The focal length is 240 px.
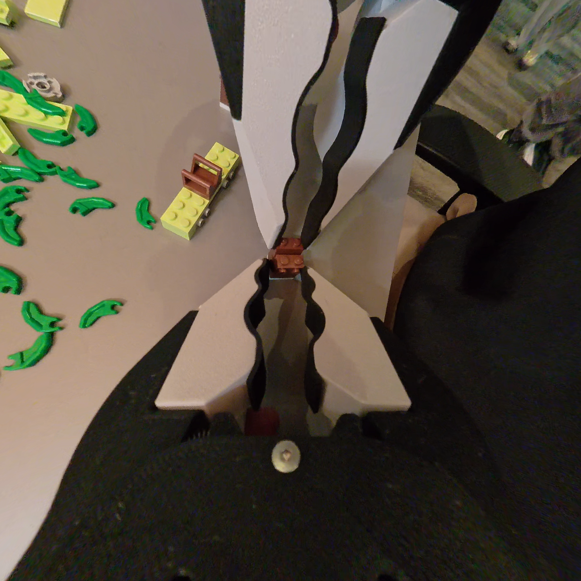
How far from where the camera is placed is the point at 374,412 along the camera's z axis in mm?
63

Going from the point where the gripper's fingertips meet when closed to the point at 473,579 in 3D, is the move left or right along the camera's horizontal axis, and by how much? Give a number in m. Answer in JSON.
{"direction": "right", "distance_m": 0.028}

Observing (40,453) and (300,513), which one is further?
(40,453)

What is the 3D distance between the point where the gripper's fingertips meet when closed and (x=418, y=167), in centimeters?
148.2

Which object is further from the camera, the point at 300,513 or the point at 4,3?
the point at 4,3

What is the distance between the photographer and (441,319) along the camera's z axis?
5.91 inches

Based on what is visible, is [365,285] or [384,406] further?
[365,285]

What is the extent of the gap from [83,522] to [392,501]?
5.6 cm

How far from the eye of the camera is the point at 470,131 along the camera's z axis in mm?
300

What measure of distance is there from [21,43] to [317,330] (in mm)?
234

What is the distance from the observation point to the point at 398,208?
0.205m

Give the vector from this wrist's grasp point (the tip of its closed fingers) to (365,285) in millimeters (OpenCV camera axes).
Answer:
(54, 11, 23)

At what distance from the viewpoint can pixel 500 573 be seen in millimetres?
37

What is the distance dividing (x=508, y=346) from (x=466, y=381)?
2.9 cm

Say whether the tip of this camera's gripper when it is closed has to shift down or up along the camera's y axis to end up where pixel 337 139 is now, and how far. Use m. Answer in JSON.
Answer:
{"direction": "up", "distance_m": 0.052}

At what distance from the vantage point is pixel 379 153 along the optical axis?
0.103 m

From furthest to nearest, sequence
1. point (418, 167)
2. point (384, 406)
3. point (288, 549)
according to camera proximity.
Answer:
point (418, 167), point (384, 406), point (288, 549)

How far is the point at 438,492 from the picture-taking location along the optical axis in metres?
0.045

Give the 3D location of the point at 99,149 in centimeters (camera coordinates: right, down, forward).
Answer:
(-11.0, -8.1, 14.0)

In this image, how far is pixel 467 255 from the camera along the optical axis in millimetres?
175

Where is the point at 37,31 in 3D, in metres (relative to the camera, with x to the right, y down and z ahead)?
(-0.150, -0.154, 0.145)

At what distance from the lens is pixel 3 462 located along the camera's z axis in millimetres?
98

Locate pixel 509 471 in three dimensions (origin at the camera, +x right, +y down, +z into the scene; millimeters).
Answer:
(101, 84, 113)

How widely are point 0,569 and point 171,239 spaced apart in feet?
0.485

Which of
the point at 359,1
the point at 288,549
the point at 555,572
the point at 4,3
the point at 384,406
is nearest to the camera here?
the point at 288,549

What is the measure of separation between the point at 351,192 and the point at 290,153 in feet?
0.114

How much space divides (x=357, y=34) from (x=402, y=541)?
13.6cm
